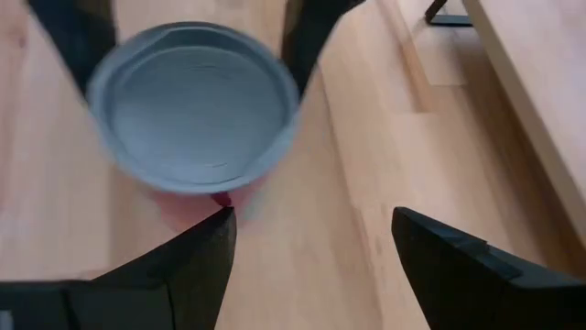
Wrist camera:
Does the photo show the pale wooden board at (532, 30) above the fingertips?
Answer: yes
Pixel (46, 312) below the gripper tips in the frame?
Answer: yes
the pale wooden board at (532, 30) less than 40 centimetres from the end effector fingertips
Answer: yes
